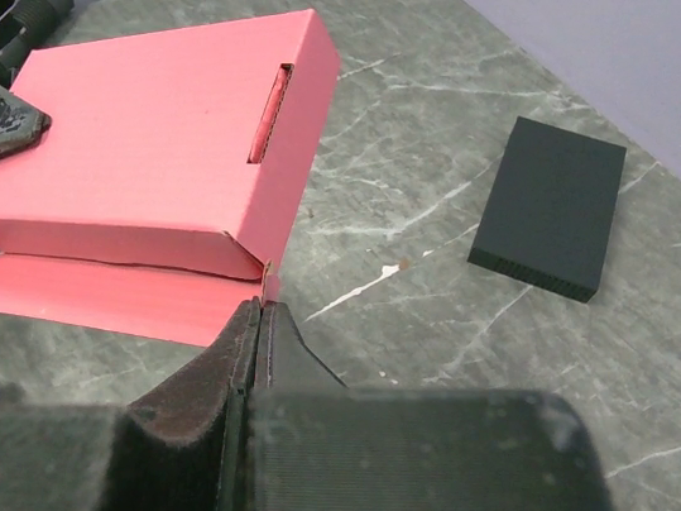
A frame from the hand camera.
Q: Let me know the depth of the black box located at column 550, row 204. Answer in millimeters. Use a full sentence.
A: Judging by eye, the black box located at column 550, row 204 is 488 millimetres from the camera.
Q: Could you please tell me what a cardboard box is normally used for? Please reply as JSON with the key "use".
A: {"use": "holding, storing or shipping items"}
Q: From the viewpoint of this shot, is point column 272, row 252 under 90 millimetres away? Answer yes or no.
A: No
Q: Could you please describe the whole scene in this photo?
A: A pink cardboard box and a dark rectangular block rest on a grey surface with white, marble-like veins. Dark gripper fingers reach in from the bottom of the view, with their tips near a corner of the box. Part of another dark gripper-like object is visible at the upper left, over the box.
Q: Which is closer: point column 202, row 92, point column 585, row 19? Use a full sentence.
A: Of point column 585, row 19 and point column 202, row 92, the one nearer the lens is point column 202, row 92.
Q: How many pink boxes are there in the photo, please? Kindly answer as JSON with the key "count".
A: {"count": 1}
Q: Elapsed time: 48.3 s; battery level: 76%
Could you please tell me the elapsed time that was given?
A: The elapsed time is 48.3 s.
